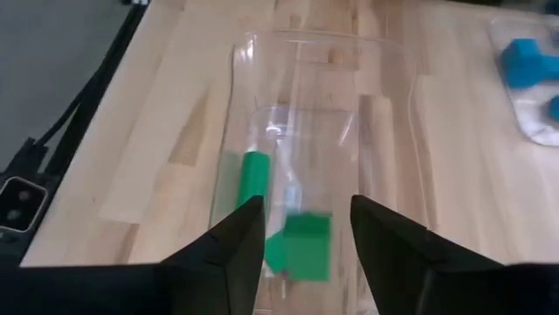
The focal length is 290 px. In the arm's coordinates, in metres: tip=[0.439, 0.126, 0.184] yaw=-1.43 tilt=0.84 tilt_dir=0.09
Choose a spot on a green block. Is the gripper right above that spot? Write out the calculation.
Green block: pixel (301, 248)
Going straight down, the gripper lands at: (286, 267)
Gap right in the picture ≈ 0.016 m
Gap up in the picture ≈ 0.018 m
Picture right, in the arm's axes = (cos(yaw), sin(yaw)) = (cos(-1.43), sin(-1.43)) = (0.140, -0.990)
Picture up, in the arm's axes = (-sin(yaw), cos(yaw)) = (0.990, 0.140)
Move = gap right * picture right + gap up * picture up = 0.016 * (0.140, -0.990) + 0.018 * (0.990, 0.140) = (0.020, -0.013) m
Goal = tip + move = (0.439, 0.126) + (0.020, -0.013) = (0.459, 0.113) m
Length of the move = sqrt(0.020^2 + (-0.013)^2) = 0.024 m
Lined up (within 0.02 m)? 0.024 >= 0.02, so no
